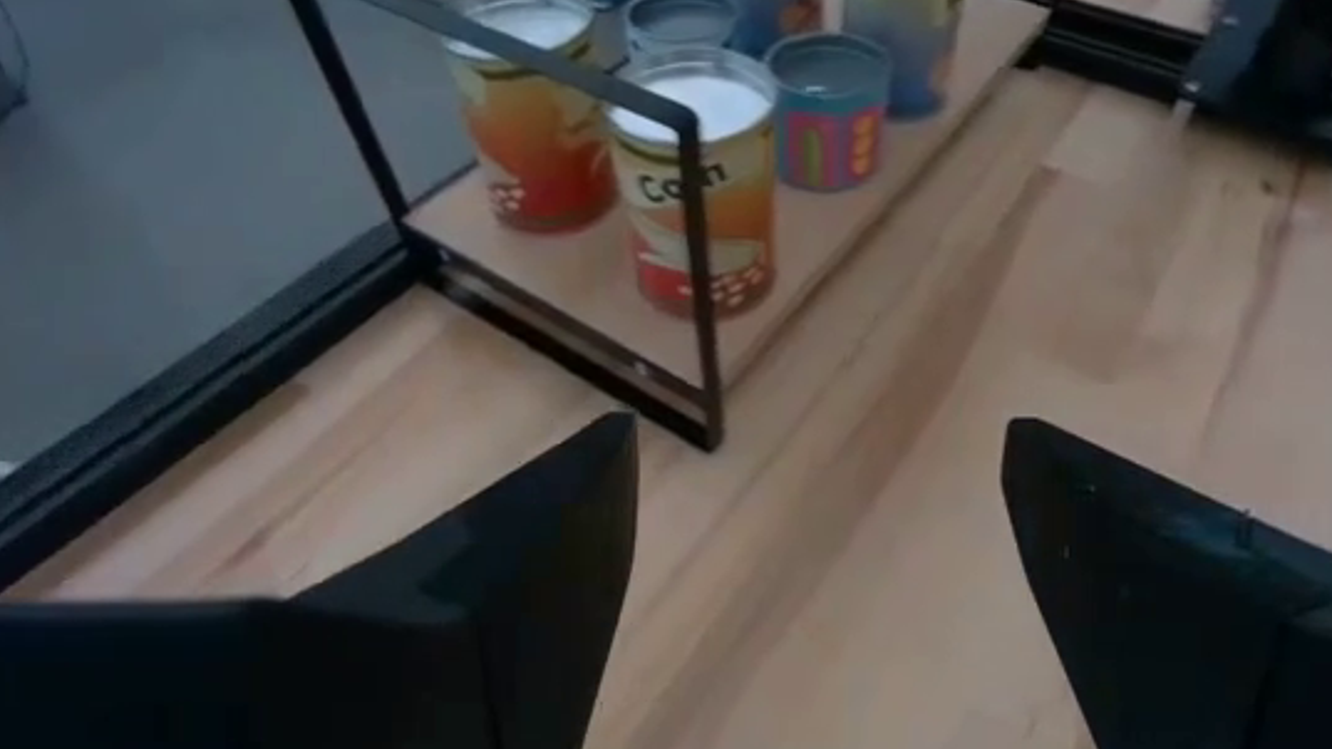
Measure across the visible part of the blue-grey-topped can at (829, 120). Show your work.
Real size ≈ 8.4 cm
Opposite edges: (829, 33), (829, 189)
Size in the image = 189 − 33 = 156 px
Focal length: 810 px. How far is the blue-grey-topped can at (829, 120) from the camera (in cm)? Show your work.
Distance from the camera = focal length × real size ÷ size in the image = 810 × 8.4 ÷ 156 = 43.6 cm
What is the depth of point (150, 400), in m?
0.371
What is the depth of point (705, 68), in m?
0.329
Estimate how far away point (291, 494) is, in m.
0.358
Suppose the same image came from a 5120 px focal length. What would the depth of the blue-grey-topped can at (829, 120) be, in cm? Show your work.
Distance from the camera = focal length × real size ÷ size in the image = 5120 × 8.4 ÷ 156 = 275.7 cm
